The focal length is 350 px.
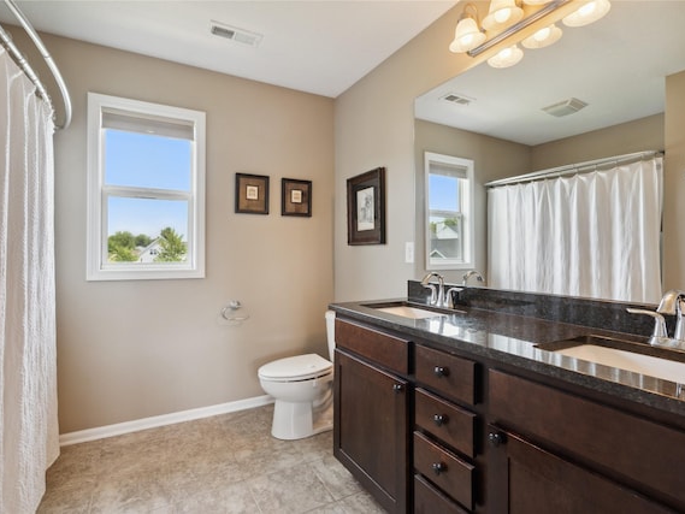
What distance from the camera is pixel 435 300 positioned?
1962 mm

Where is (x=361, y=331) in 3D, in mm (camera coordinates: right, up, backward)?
(86, -347, -1636)

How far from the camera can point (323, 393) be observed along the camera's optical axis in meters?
2.33

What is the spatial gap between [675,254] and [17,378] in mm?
2426

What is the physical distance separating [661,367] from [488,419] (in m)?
0.51

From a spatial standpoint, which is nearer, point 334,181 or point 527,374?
point 527,374

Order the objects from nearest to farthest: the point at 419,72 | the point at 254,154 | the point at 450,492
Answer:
the point at 450,492
the point at 419,72
the point at 254,154

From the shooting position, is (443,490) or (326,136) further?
(326,136)

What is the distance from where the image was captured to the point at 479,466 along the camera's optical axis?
110 centimetres

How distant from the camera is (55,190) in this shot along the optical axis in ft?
6.79

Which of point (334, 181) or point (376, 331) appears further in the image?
point (334, 181)

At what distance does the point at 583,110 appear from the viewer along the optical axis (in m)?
1.44

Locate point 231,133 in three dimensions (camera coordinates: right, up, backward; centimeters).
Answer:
(-83, 92, -259)

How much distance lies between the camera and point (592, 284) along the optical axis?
1.39 m

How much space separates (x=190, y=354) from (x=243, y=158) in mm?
1485

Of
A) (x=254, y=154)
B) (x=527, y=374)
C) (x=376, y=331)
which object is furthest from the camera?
(x=254, y=154)

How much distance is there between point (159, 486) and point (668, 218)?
8.05ft

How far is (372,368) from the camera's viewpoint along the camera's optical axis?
1.56 m

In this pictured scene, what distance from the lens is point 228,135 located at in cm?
258

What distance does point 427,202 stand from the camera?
208cm

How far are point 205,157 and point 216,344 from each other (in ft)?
4.47

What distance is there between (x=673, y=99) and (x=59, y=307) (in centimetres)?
308

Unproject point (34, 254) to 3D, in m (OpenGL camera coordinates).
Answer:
(-1.37, 0.01, -1.52)
